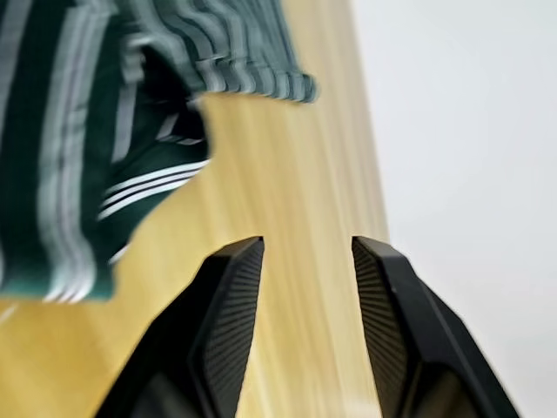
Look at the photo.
**Question:** Need depth of the spot at pixel [218, 95] from the camera.
**Answer:** 22.3 centimeters

**Question:** What's the length of the vector from the spot at pixel [237, 362] to the spot at pixel [60, 185]?
**Answer:** 11.6 centimeters

**Question:** What distance is the spot at pixel [225, 188] from the camera at?
**Answer:** 22.3 centimeters

